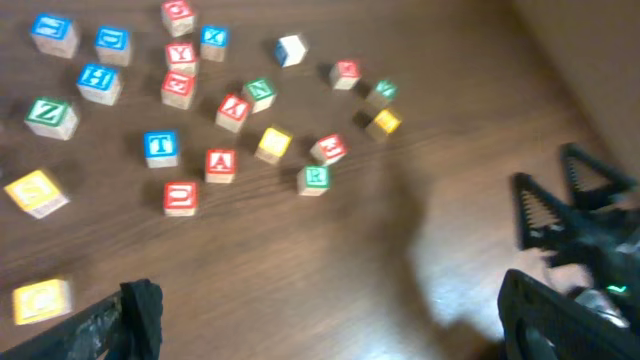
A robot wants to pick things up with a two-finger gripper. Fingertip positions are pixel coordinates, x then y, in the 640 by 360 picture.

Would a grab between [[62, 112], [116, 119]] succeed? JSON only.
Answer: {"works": false, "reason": "finger_hits_object"}

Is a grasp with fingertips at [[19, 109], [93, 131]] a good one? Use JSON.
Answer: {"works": true}

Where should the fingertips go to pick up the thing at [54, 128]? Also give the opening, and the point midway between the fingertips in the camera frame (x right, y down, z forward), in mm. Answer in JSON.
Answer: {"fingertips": [[12, 114], [95, 132]], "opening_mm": 76, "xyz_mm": [-287, -61, 348]}

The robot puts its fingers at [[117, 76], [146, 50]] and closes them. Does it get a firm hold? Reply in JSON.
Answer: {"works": false, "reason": "slips"}

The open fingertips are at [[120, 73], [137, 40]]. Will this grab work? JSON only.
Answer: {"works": true}

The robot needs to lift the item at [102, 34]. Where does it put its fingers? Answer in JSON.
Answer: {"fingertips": [[91, 47], [139, 57]]}

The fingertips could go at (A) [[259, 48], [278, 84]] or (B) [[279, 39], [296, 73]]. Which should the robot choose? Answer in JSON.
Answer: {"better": "B", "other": "misses"}

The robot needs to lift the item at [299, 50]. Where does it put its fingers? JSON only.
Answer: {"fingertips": [[281, 35], [308, 73]]}

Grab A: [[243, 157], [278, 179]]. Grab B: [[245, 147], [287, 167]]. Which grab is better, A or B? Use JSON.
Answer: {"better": "B", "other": "slips"}

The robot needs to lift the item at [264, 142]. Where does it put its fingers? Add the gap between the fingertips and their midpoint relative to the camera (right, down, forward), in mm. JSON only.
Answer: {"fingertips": [[252, 141], [287, 159]], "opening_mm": 52, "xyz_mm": [-66, -40, 430]}

